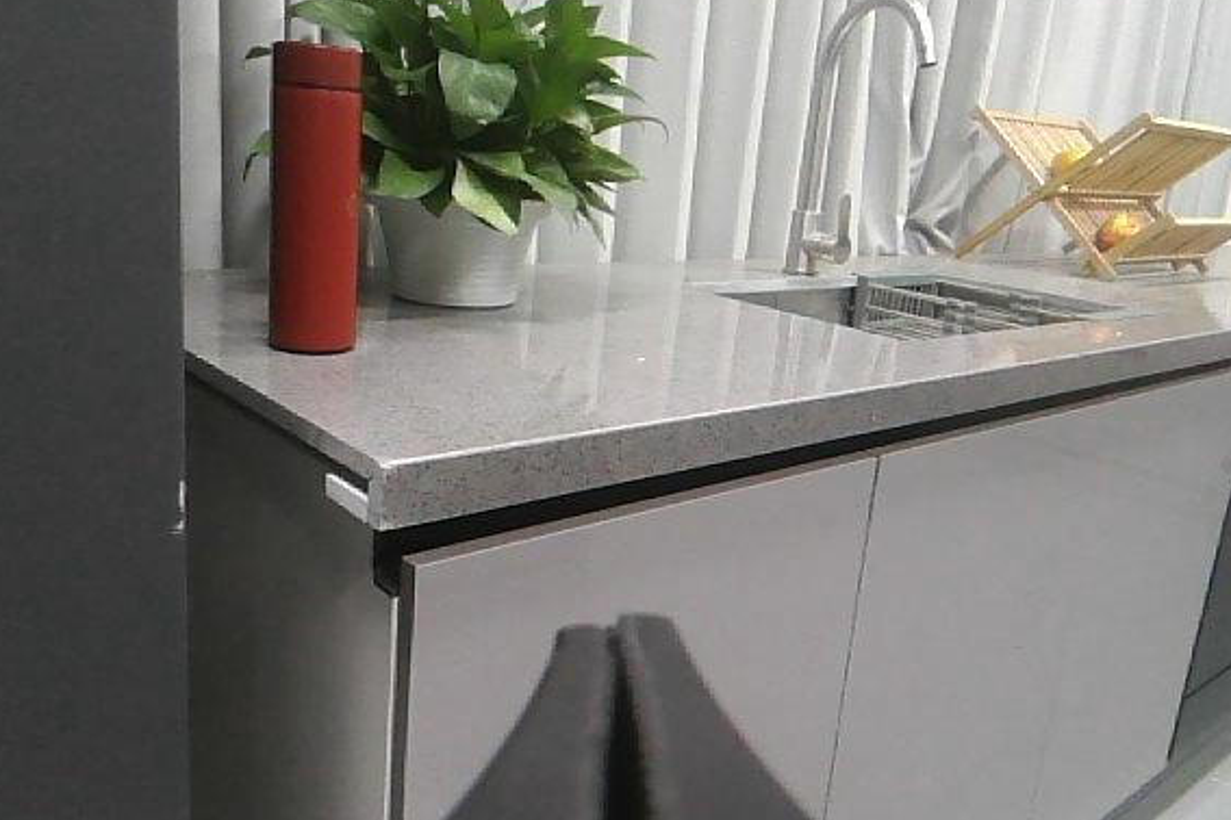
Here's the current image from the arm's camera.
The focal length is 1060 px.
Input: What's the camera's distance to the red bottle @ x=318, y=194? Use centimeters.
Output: Roughly 79.2 centimeters from the viewpoint.
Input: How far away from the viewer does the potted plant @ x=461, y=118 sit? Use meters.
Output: Approximately 0.922 meters.
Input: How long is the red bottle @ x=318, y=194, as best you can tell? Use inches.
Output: Best guess, 9.0 inches.
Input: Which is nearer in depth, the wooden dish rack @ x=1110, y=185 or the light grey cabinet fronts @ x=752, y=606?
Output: Pretty sure it's the light grey cabinet fronts.
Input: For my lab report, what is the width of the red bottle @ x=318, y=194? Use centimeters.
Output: Around 6.4 centimeters, I'd say.
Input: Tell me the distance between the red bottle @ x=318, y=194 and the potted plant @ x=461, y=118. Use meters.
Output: 0.181 meters or so.
